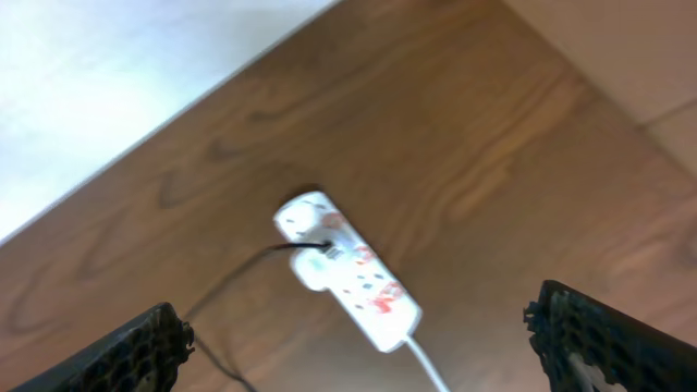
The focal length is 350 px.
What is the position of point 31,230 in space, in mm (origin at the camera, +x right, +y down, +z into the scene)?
(-423, 49, 471)

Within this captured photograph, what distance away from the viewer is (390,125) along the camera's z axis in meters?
0.48

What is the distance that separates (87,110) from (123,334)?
43.1 cm

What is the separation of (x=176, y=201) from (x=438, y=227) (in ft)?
1.13

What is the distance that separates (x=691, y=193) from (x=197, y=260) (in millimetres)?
635

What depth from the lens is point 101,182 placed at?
48.1cm

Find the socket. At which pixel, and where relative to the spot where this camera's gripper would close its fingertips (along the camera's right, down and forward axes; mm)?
[349,271], offset (5, 57, 323)

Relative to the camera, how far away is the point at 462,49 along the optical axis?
1.649 feet

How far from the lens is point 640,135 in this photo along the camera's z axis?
0.47 metres

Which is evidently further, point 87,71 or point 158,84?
point 158,84

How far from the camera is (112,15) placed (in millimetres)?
336

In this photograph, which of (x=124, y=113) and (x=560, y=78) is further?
(x=560, y=78)

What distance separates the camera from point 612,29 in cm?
44.9

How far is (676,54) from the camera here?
417 millimetres

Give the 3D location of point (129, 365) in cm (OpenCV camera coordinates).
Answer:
(-4.5, 3.6, 7.3)

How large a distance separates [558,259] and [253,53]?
1.606 ft

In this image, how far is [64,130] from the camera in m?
0.40

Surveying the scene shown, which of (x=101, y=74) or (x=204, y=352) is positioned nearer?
(x=101, y=74)
